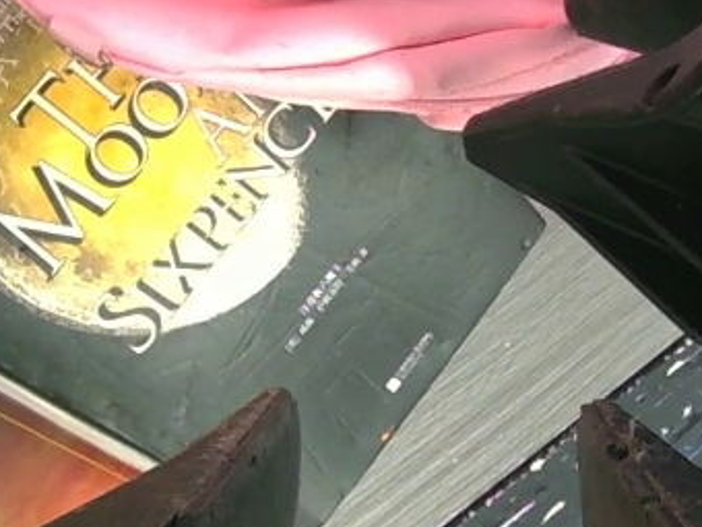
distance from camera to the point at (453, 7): 233 mm
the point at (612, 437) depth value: 114 mm
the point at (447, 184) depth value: 313 mm
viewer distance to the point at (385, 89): 222 mm
